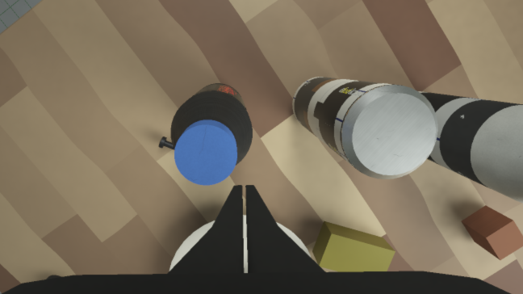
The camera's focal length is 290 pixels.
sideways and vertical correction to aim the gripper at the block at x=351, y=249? 109 mm right, 133 mm down
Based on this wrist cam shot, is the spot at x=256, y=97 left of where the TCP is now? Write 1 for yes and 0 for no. 0
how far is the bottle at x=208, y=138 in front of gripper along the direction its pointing 39 mm
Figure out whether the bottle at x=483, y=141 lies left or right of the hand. right
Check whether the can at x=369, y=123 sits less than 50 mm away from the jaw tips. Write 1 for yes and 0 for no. 0
